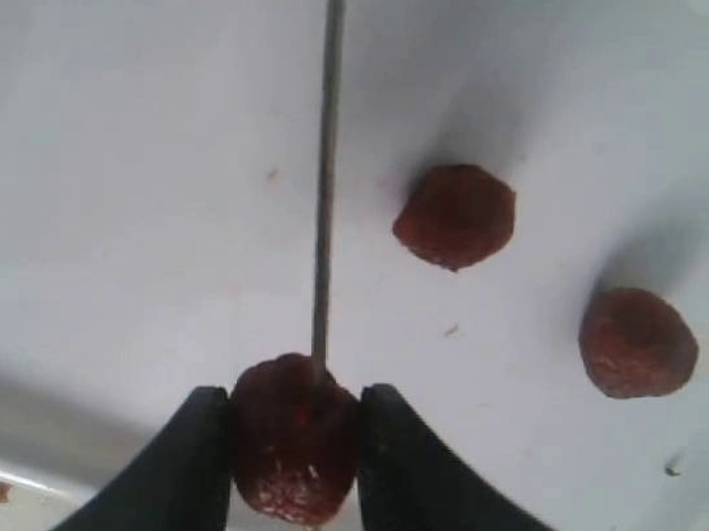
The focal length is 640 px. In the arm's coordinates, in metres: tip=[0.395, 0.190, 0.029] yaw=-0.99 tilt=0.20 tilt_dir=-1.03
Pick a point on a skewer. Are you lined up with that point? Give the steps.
Skewer: pixel (326, 162)
Spot straight below the gripper: (296, 434)
Gap right in the picture ≈ 0.016 m
Gap up in the picture ≈ 0.040 m
Picture right, in the arm's axes = (cos(yaw), sin(yaw)) = (cos(-0.99), sin(-0.99)) = (0.549, -0.836)
Picture up, in the arm's axes = (-sin(yaw), cos(yaw)) = (0.836, 0.549)
Move = gap right × picture right + gap up × picture up = 0.016 × (0.549, -0.836) + 0.040 × (0.836, 0.549) = (0.042, 0.009) m
New position = tip + move = (0.395, 0.190) + (0.042, 0.009) = (0.437, 0.199) m
Length of the move = √(0.042² + 0.009²) = 0.043 m
Lined up (within 0.02 m)? 0.043 ≥ 0.02, so no
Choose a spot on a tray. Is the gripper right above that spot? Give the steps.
Tray: pixel (107, 162)
Spot straight below the gripper: (296, 434)
Gap right in the picture ≈ -0.033 m
Gap up in the picture ≈ 0.041 m
Picture right, in the arm's axes = (cos(yaw), sin(yaw)) = (cos(-0.99), sin(-0.99)) = (0.549, -0.836)
Picture up, in the arm's axes = (-sin(yaw), cos(yaw)) = (0.836, 0.549)
Move = gap right × picture right + gap up × picture up = -0.033 × (0.549, -0.836) + 0.041 × (0.836, 0.549) = (0.016, 0.050) m
New position = tip + move = (0.395, 0.190) + (0.016, 0.050) = (0.411, 0.240) m
Length of the move = √(0.016² + 0.050²) = 0.052 m
Lined up (within 0.02 m)? 0.052 ≥ 0.02, so no
